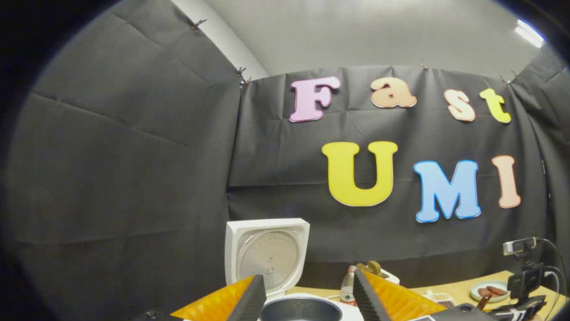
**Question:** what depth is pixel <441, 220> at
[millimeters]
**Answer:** approx. 670mm

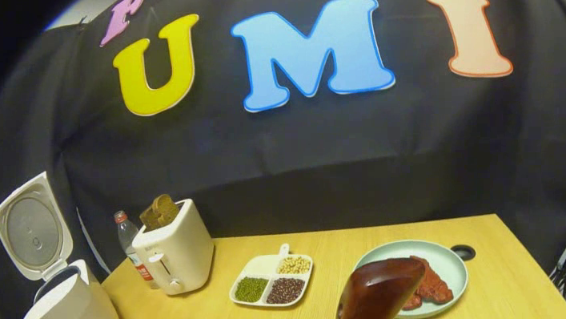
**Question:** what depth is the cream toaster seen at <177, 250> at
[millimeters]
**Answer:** approx. 469mm

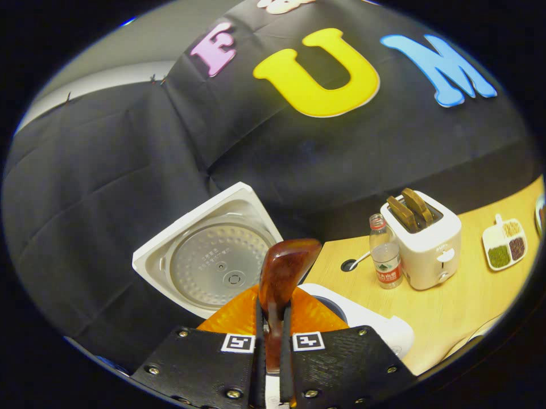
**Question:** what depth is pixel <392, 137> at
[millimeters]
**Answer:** approx. 389mm

